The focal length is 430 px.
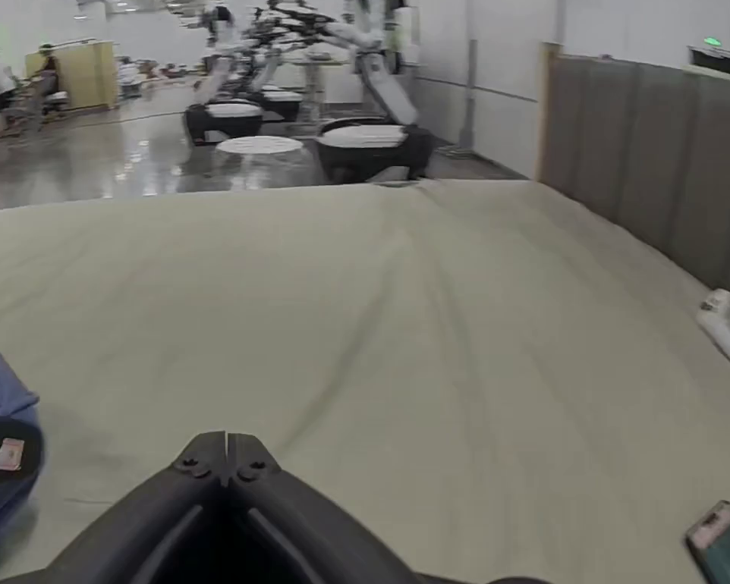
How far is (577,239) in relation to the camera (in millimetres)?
802

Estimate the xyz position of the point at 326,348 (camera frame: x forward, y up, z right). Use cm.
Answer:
(46.5, -6.1, -4.0)

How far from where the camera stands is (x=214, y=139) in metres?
3.500

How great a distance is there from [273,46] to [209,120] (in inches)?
66.18

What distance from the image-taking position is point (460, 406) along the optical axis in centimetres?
40.6

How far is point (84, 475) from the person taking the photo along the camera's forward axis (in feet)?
0.891

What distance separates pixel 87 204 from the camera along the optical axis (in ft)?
2.739

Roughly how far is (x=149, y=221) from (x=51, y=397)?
50.7 cm

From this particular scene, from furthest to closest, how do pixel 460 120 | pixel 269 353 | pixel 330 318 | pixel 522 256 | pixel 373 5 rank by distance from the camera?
pixel 460 120, pixel 373 5, pixel 522 256, pixel 330 318, pixel 269 353

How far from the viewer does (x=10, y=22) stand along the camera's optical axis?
14.833ft

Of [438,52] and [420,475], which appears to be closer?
[420,475]

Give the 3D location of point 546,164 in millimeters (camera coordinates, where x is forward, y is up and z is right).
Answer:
(1112, 323, 513)

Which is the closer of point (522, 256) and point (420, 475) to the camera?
point (420, 475)

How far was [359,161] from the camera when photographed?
2.447 meters

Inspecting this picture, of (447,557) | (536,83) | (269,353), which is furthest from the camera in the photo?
(536,83)

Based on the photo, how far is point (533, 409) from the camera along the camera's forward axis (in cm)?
40.9

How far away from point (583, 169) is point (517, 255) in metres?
0.445

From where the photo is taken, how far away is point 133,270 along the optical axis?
57.3 centimetres

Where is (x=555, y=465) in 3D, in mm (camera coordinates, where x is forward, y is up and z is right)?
(350, -148, 175)

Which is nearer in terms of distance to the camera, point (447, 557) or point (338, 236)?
point (447, 557)

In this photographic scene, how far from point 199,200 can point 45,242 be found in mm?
352

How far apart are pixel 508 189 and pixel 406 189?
29.0cm

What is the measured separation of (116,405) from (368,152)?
2.279 m
